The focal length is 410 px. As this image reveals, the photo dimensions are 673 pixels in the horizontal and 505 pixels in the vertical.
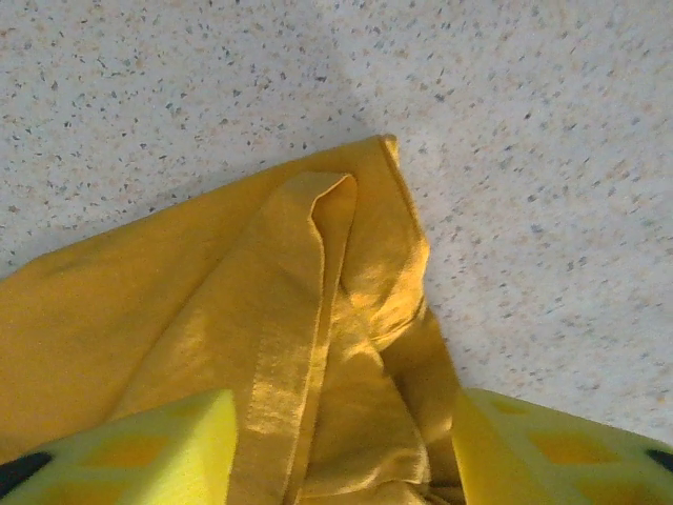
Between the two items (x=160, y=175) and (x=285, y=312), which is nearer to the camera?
(x=285, y=312)

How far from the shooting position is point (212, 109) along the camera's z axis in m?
0.194

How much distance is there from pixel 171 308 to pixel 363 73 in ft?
0.463

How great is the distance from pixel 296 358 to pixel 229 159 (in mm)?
98

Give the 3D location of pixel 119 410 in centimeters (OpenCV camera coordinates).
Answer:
(-9.6, 6.8, 18.0)

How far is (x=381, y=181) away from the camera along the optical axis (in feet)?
0.579

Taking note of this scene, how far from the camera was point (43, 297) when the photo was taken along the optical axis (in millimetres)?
188

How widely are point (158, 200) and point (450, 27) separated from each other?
0.531ft

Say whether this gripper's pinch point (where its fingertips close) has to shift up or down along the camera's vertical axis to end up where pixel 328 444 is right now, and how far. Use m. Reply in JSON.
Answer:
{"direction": "down", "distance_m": 0.049}

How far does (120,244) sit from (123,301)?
0.026 m

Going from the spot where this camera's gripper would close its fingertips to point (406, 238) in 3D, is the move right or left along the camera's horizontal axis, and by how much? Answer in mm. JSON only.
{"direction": "right", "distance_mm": 27}

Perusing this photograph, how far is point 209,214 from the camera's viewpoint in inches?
7.45

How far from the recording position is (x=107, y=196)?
0.637 feet

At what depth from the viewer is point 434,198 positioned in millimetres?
200

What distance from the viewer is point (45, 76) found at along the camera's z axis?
7.47 inches

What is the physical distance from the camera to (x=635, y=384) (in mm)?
210

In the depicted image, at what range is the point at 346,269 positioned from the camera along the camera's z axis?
0.174 metres

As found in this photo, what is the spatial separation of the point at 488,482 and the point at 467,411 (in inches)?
0.54

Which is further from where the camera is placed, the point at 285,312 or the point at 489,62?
the point at 489,62

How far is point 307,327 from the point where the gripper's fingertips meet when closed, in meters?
0.080

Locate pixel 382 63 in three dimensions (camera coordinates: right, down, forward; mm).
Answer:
(21, -92, 195)

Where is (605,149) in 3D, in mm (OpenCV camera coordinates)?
(132, -53, 201)

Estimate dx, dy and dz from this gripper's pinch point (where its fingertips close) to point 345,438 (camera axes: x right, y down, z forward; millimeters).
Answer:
(2, 47, 91)

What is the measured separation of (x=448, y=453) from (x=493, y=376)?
0.045 metres

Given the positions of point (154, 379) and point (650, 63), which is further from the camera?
point (650, 63)
